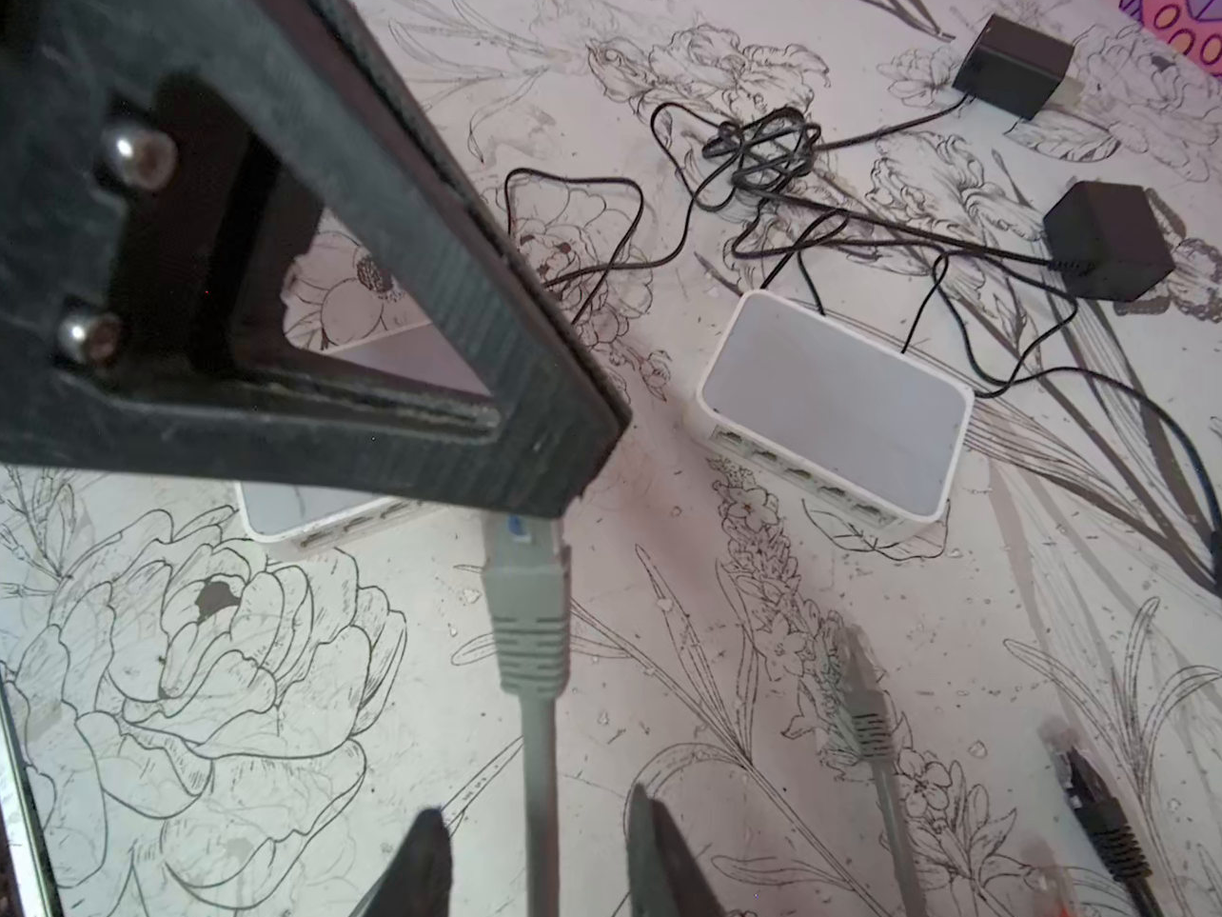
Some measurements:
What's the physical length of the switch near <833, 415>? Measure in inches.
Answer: 4.0 in.
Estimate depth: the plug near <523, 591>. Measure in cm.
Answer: 9.8 cm.
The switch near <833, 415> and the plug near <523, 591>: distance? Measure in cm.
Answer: 20.7 cm.
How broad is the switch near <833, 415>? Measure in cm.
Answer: 7.1 cm.
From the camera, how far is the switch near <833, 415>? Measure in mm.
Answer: 261 mm.
